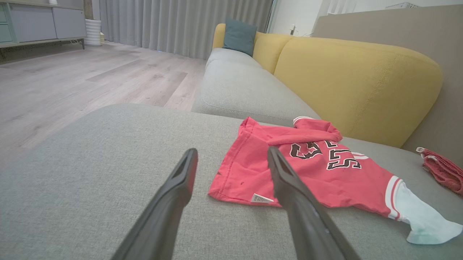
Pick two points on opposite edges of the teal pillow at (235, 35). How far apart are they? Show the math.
Real size ≈ 42.5 cm
Edges: (225, 32), (253, 41)
Size in the image = √((253 - 225)² + (41 - 32)²) = 29 px
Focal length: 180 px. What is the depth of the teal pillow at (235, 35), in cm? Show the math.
Depth = focal length × real size / size in the image = 180 × 42.5 / 29 = 263.8 cm
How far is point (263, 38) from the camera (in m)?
2.169
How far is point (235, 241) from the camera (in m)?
0.203
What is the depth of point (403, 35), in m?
0.805
